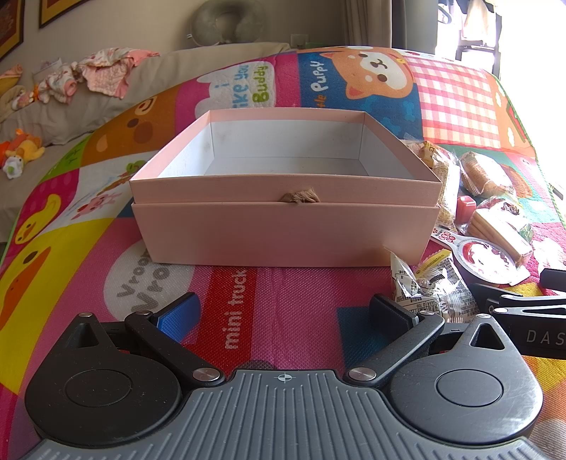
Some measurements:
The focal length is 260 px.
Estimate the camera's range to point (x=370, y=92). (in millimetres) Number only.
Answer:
361
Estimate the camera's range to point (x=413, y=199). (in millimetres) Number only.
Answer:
145
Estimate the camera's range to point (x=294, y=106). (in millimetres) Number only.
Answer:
364
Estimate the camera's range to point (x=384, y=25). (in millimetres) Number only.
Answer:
570
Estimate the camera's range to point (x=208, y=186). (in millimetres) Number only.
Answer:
141
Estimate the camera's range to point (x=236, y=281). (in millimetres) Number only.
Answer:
170
